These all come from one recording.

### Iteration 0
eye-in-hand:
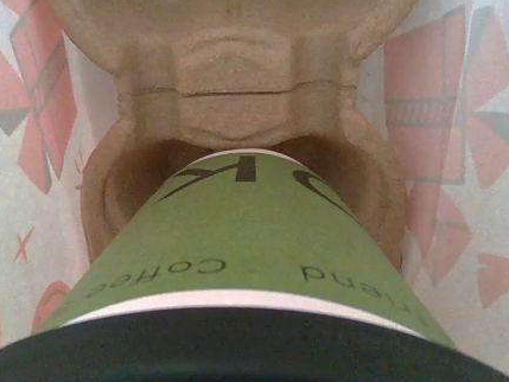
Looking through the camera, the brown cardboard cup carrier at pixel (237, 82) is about 13.4 centimetres away.
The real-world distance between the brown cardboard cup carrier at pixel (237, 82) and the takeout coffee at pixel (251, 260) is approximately 8.1 centimetres.
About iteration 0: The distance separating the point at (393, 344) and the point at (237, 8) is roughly 11.0 centimetres.
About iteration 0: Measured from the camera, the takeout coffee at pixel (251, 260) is 6.4 centimetres away.

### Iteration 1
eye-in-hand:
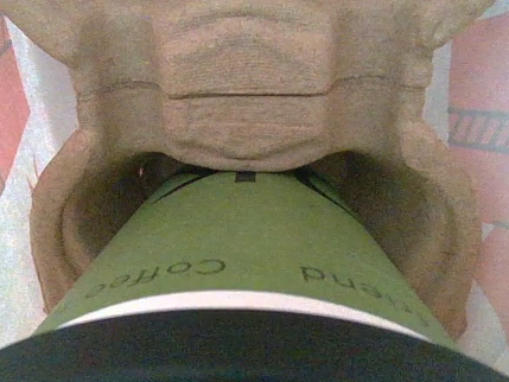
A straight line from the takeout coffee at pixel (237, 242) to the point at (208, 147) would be 3.4 centimetres long.
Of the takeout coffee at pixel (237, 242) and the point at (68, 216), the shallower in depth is the takeout coffee at pixel (237, 242).
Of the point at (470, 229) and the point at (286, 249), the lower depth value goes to the point at (286, 249).

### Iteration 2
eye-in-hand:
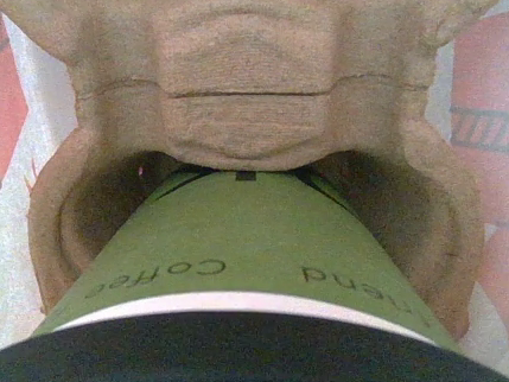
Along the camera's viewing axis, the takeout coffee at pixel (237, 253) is 6.7 centimetres out.

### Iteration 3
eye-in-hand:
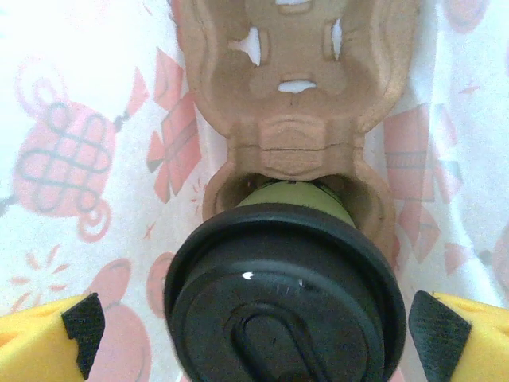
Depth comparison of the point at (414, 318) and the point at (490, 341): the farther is the point at (414, 318).
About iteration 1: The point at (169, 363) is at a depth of 4.5 centimetres.
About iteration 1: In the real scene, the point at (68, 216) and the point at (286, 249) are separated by 6.1 centimetres, point to point.

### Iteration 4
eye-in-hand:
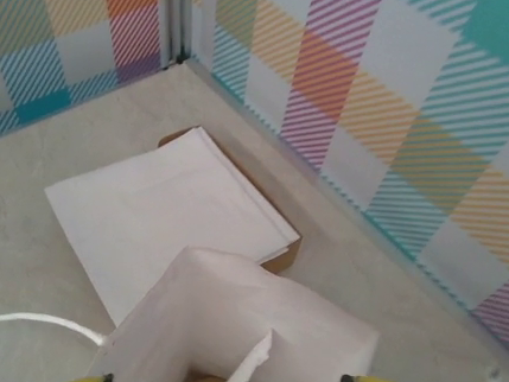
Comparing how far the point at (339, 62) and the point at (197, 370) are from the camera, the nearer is the point at (197, 370).
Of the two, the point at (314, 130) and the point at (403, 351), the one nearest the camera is the point at (403, 351).
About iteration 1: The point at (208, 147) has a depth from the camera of 9.8 centimetres.
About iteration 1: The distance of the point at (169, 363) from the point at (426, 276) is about 8.3 centimetres.
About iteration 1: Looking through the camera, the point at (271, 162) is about 10.2 centimetres away.
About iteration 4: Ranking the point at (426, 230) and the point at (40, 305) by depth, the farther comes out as the point at (426, 230).
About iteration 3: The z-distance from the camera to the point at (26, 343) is 6.5 centimetres.
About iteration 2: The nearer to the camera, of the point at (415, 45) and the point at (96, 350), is the point at (96, 350).
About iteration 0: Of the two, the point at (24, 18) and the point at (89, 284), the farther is the point at (24, 18).
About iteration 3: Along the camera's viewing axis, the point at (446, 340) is 7.7 centimetres out.
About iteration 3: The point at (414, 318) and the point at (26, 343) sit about 9.9 centimetres from each other.
